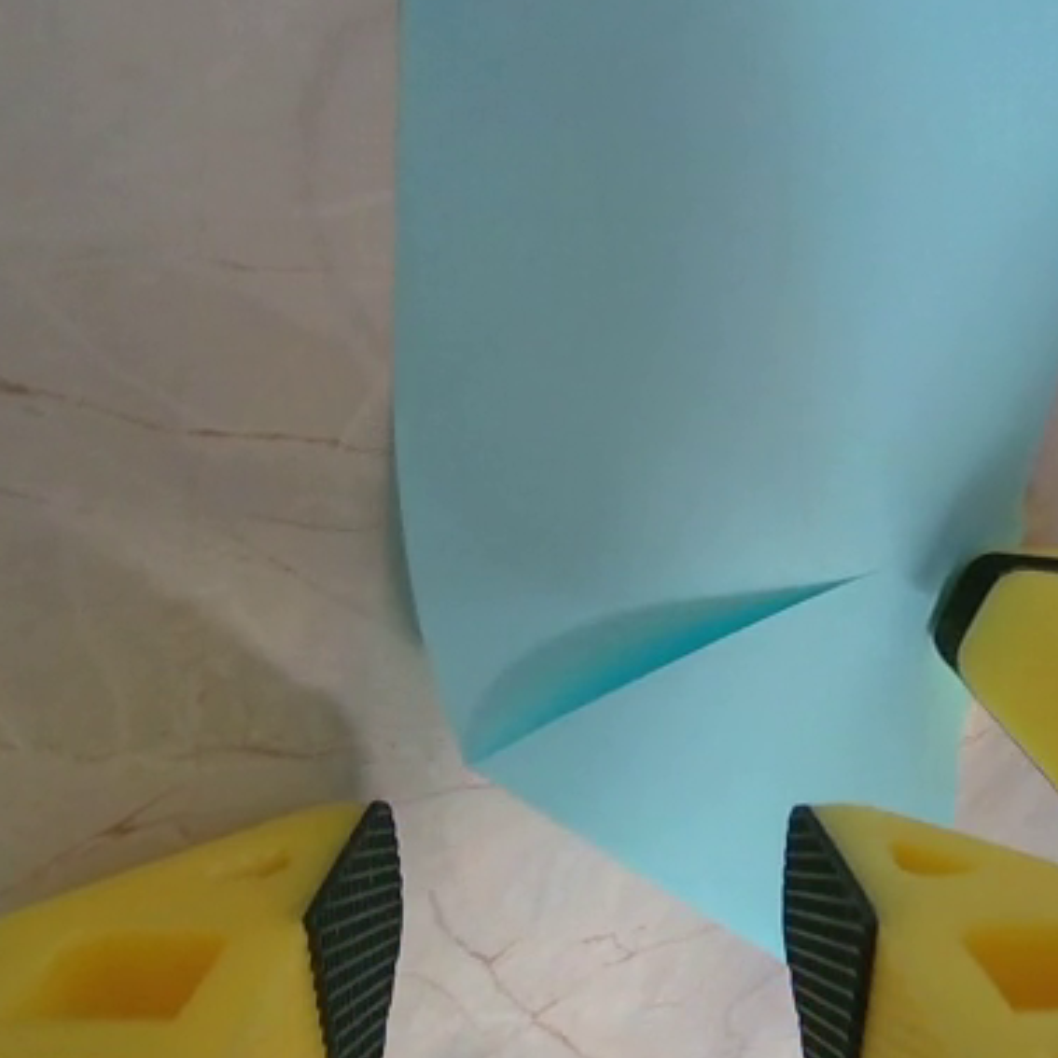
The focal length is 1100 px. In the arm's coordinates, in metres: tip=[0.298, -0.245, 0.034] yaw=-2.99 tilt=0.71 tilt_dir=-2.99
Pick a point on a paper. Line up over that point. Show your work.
Paper: pixel (779, 48)
Where the gripper would land: (479, 765)
Gap right in the image ~ 0.034 m
Gap up in the image ~ 0.062 m
Image right, in the arm's axes = (cos(yaw), sin(yaw)) = (cos(-2.99), sin(-2.99)) = (-0.989, -0.151)
Image up, in the arm's axes = (-sin(yaw), cos(yaw)) = (0.151, -0.989)
Move = gap right * image right + gap up * image up = 0.034 * (-0.989, -0.151) + 0.062 * (0.151, -0.989) = (-0.024, -0.066) m
Goal = tip + move = (0.298, -0.245) + (-0.024, -0.066) = (0.274, -0.311) m
Length of the move = sqrt((-0.024)**2 + (-0.066)**2) = 0.070 m
Lined up before the move (within 0.02 m)? 0.070 >= 0.02, so no
